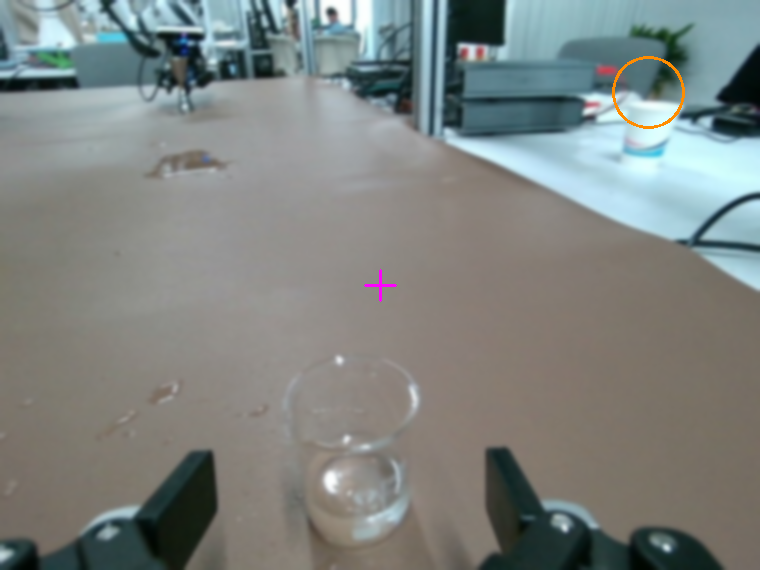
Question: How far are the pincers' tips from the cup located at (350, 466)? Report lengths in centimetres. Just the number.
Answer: 5.2

